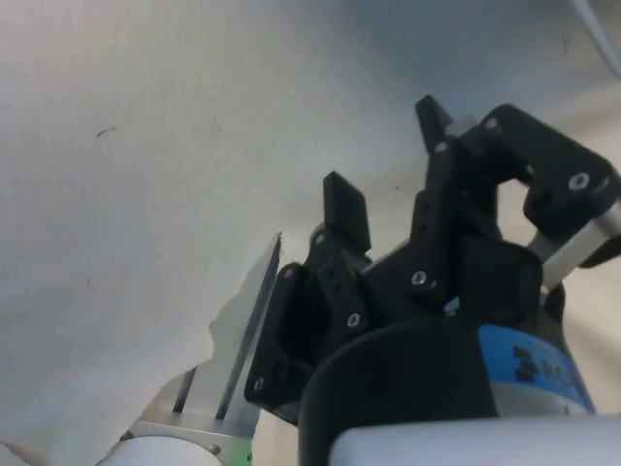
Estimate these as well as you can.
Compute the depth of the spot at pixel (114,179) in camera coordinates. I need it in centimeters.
44.5
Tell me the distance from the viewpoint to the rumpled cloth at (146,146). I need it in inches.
17.2
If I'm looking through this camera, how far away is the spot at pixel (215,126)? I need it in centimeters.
43.8
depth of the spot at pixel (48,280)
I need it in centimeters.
47.2
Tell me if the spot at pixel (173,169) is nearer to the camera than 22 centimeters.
No.
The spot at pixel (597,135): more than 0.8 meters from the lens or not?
No.
